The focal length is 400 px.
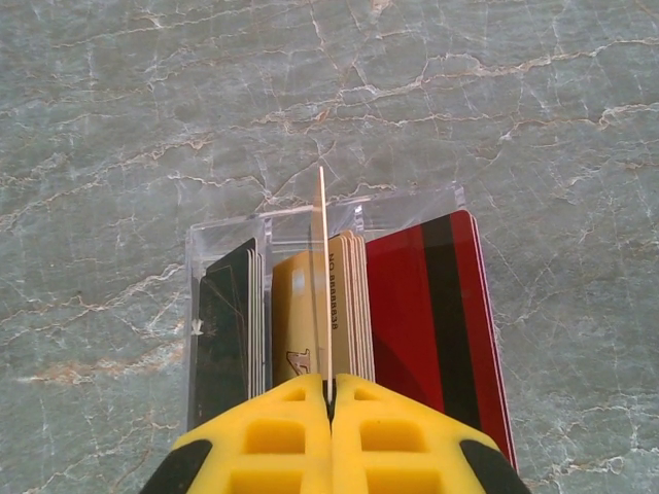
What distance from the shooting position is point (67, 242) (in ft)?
0.69

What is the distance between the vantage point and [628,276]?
0.580 feet

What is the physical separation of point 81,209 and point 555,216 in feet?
0.79

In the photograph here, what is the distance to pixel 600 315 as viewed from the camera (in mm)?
173

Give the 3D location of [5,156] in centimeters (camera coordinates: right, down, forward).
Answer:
(-18.9, -5.0, 22.9)

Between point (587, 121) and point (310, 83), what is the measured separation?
145 mm

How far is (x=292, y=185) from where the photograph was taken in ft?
0.68

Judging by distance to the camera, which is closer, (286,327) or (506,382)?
(286,327)

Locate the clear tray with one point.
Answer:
(221, 232)

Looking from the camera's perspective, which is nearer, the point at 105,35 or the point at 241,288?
the point at 241,288

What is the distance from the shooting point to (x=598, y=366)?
0.17 metres

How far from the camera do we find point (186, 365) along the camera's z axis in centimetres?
18.5

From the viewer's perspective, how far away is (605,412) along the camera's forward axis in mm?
162

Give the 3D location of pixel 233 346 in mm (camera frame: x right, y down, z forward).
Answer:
(-35, 36, 140)

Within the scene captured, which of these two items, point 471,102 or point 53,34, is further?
point 53,34

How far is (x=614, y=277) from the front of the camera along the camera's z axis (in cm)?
17.7

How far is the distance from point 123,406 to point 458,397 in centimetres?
15.1

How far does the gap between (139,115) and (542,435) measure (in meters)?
0.26
